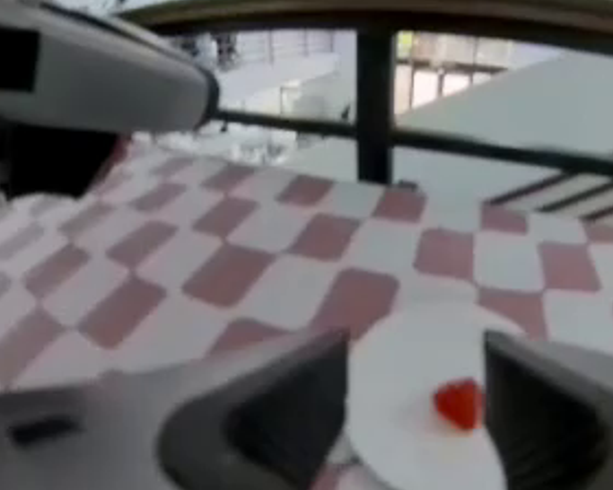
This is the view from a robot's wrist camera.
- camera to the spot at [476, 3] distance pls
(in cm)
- Roughly 30.3 cm from the viewpoint.
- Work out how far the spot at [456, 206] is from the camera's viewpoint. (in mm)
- Its depth is about 371 mm.
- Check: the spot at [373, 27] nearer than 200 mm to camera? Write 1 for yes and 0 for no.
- 0
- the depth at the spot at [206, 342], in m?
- The camera is 0.288 m from the spot at [206, 342].
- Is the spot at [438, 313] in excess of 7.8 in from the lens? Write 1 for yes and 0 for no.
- 1
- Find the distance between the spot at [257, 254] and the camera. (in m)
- Approximately 0.369 m.
